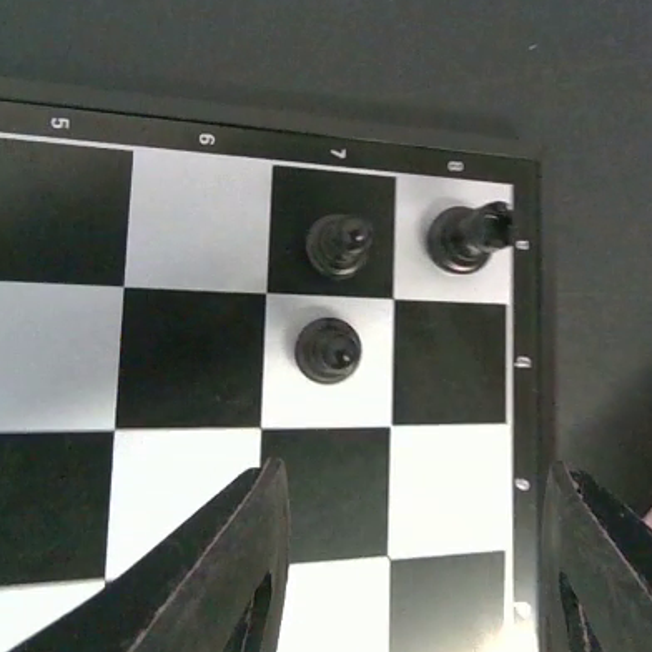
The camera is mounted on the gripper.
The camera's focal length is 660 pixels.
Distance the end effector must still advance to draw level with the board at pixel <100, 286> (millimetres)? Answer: The board at pixel <100, 286>: 56 mm.
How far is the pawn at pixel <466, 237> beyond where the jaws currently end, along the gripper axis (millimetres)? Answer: That'd be 74 mm.
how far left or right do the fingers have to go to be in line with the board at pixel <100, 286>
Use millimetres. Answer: Best guess: 71 mm left.
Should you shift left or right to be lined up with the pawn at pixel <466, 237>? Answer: Going by the photo, right.
